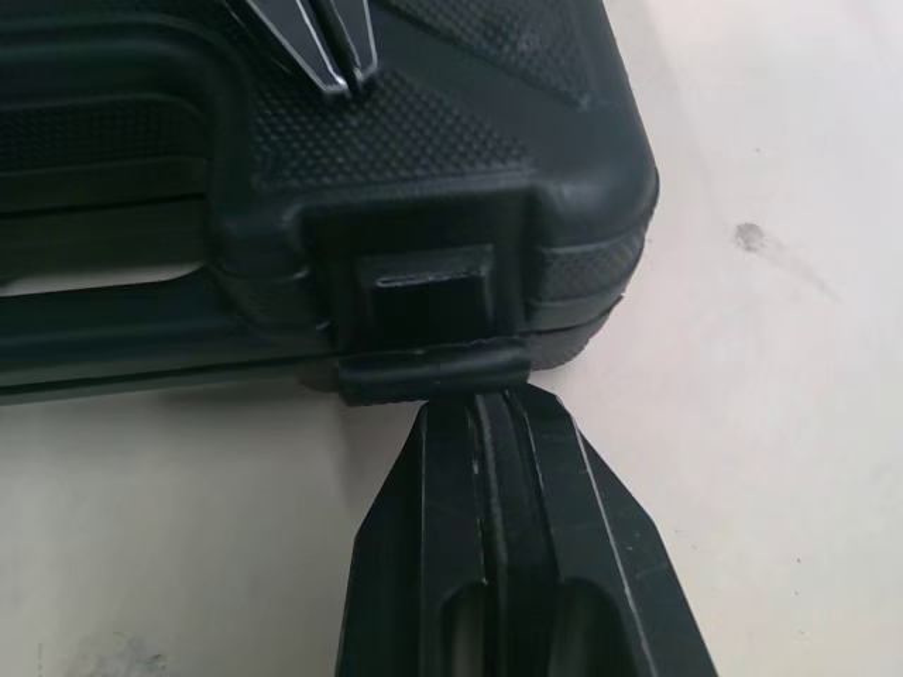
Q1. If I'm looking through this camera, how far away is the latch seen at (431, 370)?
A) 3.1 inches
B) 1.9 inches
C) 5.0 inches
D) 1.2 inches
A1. A

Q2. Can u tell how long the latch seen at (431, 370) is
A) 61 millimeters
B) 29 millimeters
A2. B

